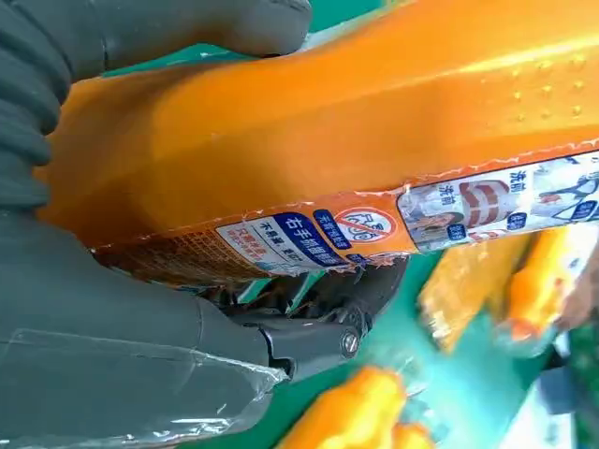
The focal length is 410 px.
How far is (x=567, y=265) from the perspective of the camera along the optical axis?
1.623 feet

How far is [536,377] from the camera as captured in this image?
679 mm

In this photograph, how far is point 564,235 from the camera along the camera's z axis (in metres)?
0.503

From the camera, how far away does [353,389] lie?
0.922ft

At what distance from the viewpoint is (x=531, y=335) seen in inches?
18.99

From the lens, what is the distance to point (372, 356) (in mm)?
364

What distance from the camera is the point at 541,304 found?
479 mm

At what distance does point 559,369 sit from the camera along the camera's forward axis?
2.251 ft
